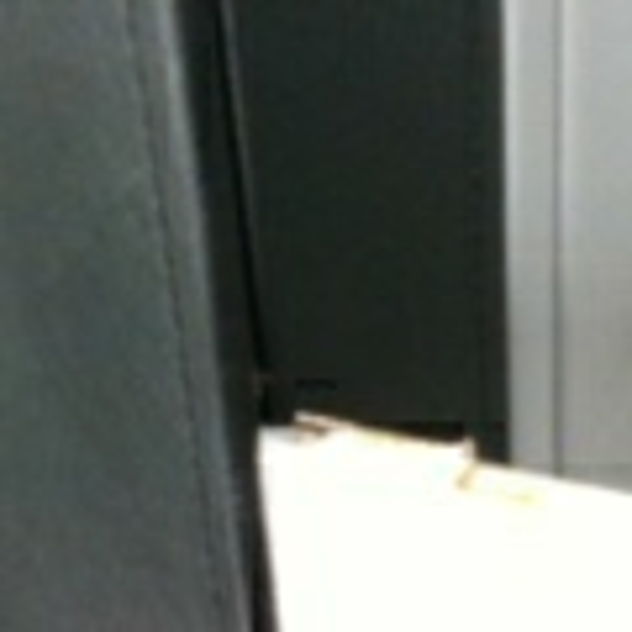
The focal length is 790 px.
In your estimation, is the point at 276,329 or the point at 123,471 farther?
the point at 123,471

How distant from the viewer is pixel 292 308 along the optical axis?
0.277ft

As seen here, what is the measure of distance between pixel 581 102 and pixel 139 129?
0.197ft

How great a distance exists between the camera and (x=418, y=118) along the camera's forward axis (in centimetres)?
9.2

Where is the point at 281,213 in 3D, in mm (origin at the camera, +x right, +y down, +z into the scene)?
(-6, -13, 83)

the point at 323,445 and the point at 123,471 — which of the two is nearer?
the point at 323,445

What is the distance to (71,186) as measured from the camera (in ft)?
0.304

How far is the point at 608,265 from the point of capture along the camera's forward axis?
11.8 centimetres

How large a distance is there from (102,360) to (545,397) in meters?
0.061

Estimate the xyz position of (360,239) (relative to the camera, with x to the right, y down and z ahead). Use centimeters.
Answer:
(0.2, -1.1, 8.9)

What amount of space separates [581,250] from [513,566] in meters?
0.062

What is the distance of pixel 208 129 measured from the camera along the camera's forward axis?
76mm

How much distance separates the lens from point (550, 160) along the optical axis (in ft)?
0.345

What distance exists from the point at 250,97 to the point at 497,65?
34 millimetres

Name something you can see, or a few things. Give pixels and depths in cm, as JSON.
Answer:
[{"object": "dark box", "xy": [371, 197], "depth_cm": 8.9}]

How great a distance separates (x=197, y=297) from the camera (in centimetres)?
8.0

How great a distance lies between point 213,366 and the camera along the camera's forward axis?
0.082 metres
